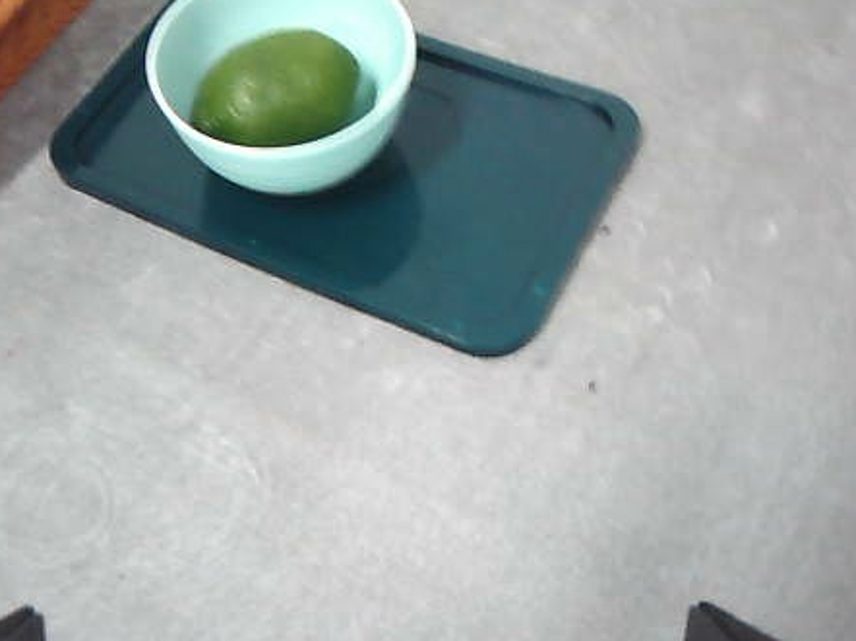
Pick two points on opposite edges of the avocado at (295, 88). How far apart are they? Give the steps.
Physical size ≈ 7.1 cm
Opposite edges: (198, 88), (357, 88)
Size in the image = 357 - 198 = 159 px
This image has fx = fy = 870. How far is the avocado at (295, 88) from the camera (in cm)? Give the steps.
Depth = focal length × physical size / size in the image = 870 × 7.1 / 159 = 38.8 cm
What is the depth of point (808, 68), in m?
0.450
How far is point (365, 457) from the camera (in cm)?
36.9
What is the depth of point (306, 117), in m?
0.387
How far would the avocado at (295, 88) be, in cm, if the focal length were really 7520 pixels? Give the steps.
Depth = focal length × physical size / size in the image = 7520 × 7.1 / 159 = 335.8 cm
